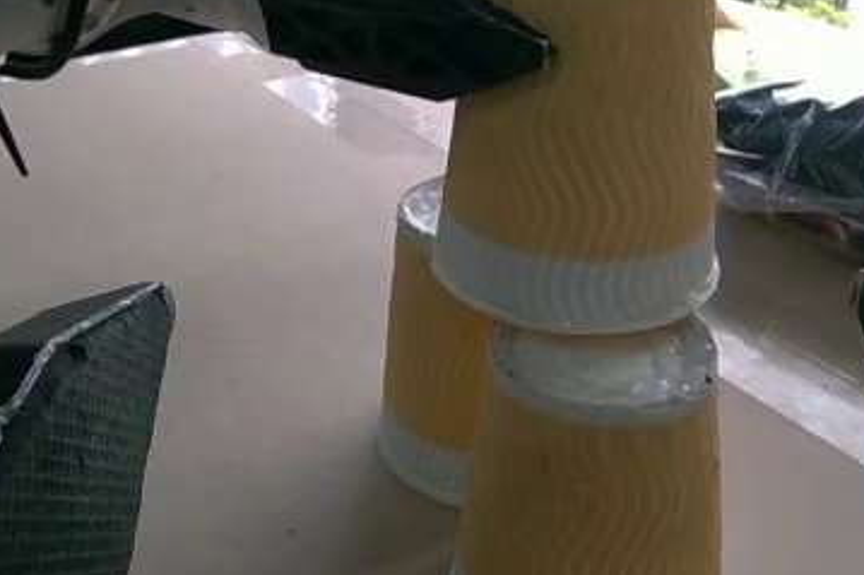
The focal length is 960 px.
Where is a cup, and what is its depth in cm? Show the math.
Location: (576, 217)
Edge pixels: (456, 122), (713, 122)
Span in the image = 713 - 456 = 257 px
Real span: about 5.6 cm
Distance from the camera = focal length * real span / span in the image = 960 * 5.6 / 257 = 20.9 cm
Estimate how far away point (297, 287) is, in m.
0.403
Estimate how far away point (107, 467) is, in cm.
8.2
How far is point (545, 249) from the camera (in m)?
0.206
